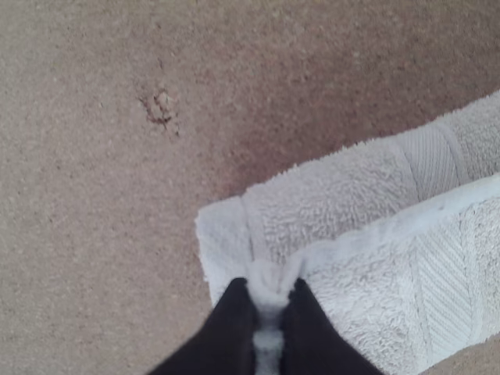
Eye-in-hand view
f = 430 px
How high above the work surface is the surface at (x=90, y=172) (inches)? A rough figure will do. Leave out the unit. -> 0
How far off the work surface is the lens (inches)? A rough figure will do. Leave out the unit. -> 6
